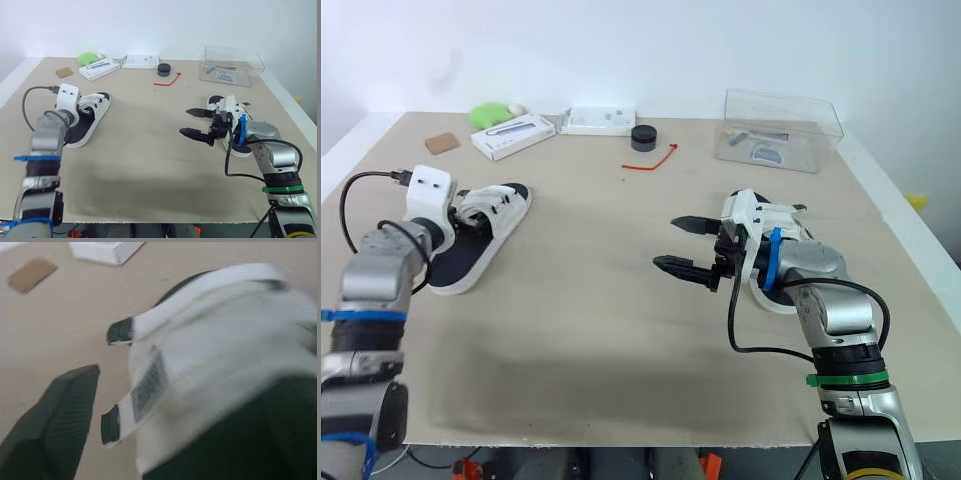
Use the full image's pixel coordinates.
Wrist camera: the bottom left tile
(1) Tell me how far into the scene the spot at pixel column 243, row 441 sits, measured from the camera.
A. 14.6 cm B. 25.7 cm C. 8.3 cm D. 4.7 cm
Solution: C
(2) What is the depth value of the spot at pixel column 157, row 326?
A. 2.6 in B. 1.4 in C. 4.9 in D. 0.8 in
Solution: C
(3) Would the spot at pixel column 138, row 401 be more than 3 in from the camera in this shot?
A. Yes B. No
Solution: A
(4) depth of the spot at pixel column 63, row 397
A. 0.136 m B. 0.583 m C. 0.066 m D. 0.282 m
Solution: C
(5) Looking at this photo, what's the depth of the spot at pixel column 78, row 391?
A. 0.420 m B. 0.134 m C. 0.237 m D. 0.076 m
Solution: D
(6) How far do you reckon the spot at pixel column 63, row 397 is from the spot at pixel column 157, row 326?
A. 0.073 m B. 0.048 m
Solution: A
